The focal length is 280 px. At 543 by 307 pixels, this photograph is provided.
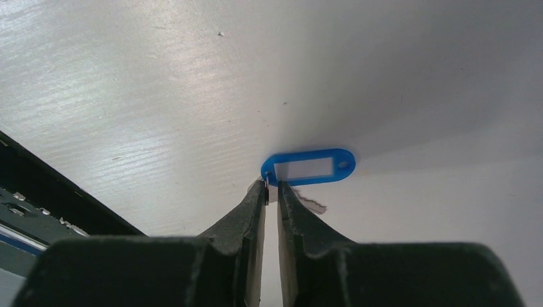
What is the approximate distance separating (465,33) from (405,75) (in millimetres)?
23

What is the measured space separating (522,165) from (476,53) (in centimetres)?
8.5

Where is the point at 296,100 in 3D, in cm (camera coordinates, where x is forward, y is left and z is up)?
(11.6, -0.9, 2.2)

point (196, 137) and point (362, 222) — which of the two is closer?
point (196, 137)

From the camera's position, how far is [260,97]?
11.5cm

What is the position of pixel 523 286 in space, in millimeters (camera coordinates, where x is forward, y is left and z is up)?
(280, -256, -137)

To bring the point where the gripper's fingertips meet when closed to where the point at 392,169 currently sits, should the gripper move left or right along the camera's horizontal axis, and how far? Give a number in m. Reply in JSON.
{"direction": "right", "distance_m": 0.066}

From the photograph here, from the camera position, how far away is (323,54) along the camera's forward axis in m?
0.101

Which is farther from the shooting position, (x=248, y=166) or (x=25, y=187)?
(x=25, y=187)

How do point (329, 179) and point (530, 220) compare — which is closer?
point (329, 179)

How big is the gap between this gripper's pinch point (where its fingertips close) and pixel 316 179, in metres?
0.025

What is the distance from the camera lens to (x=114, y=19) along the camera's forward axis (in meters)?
0.093

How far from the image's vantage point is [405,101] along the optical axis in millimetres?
115

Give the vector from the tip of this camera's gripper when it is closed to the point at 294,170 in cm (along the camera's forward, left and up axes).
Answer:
(-0.3, -1.3, 0.8)

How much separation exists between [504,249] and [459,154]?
142 millimetres

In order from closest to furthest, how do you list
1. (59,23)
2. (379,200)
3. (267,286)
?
(59,23) < (379,200) < (267,286)

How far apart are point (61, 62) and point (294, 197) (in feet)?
0.345

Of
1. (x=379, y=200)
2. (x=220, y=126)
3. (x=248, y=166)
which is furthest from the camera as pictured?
(x=379, y=200)

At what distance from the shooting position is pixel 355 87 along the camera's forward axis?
0.111 meters

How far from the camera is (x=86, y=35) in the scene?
9.7cm

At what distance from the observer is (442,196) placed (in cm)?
16.5

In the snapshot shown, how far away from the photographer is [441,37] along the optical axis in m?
0.096

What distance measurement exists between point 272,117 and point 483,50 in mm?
83

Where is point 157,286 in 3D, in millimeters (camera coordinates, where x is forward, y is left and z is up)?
(30, 13, -15)

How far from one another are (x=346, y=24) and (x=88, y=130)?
0.123m

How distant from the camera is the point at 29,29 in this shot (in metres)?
0.096

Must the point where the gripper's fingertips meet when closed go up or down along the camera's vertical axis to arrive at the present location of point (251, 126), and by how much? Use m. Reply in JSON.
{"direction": "up", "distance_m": 0.030}
